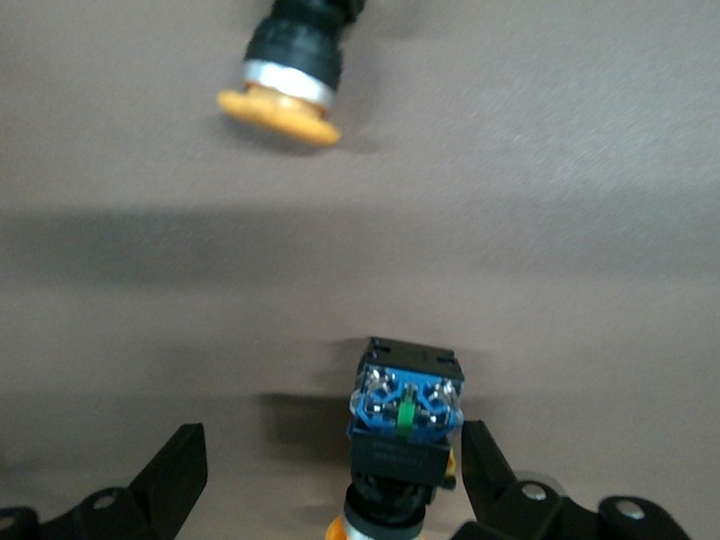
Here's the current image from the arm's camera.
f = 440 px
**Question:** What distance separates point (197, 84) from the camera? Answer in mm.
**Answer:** It's roughly 152 mm from the lens.

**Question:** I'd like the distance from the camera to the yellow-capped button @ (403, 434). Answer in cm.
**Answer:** 14.3 cm.

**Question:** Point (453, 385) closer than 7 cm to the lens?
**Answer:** No

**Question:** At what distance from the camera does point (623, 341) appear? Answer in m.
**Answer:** It's 0.158 m away.

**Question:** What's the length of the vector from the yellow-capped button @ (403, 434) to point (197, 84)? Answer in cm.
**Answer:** Looks like 14.0 cm.

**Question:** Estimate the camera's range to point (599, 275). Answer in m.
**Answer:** Close to 0.155 m.

